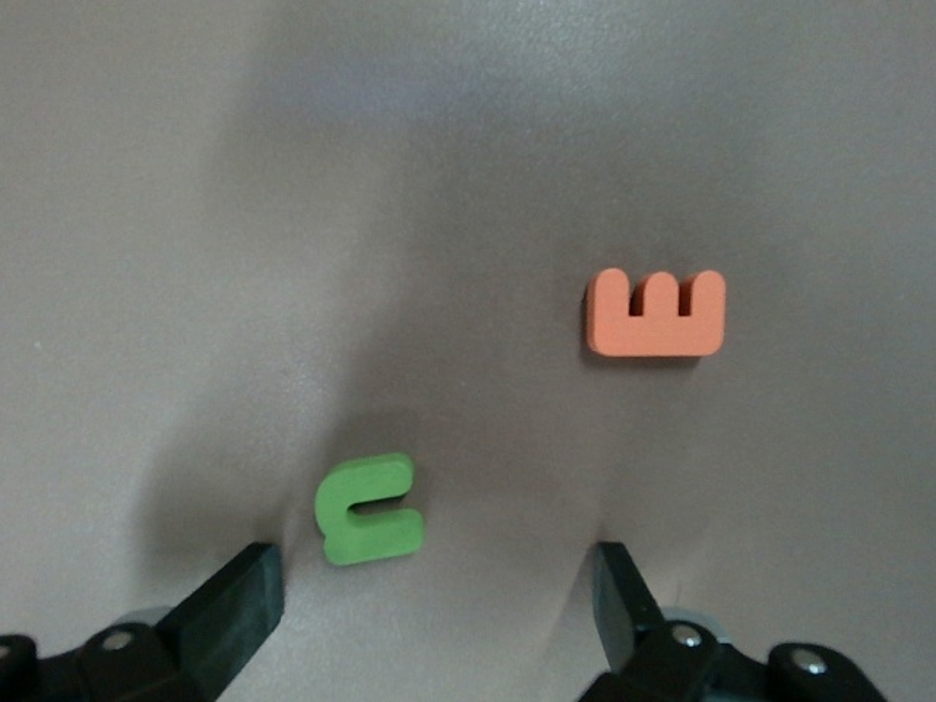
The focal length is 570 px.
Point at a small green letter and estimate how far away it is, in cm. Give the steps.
Pixel: (385, 534)
Endpoints: (358, 460), (377, 559)
Size in pixels = sqrt((377 - 358)**2 + (559 - 460)**2) = 101 px
Actual size ~ 2.5 cm
Distance from the camera = focal length * actual size / size in pixels = 570 * 2.5 / 101 = 14.1 cm
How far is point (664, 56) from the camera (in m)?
0.136
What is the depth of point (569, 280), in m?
0.140
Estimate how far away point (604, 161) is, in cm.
13.8
